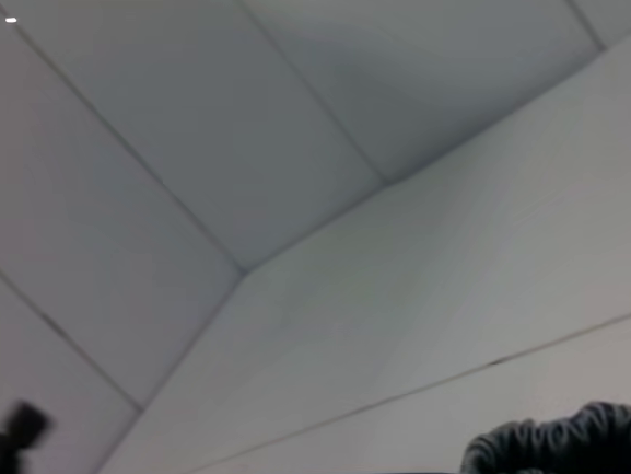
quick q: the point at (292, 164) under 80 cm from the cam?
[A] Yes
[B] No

[B]

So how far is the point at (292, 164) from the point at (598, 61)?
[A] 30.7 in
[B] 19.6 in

[B]

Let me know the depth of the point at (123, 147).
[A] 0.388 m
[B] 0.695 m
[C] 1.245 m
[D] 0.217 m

[C]

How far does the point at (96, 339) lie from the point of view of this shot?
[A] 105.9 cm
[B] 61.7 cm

[A]

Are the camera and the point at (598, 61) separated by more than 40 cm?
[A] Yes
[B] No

[A]

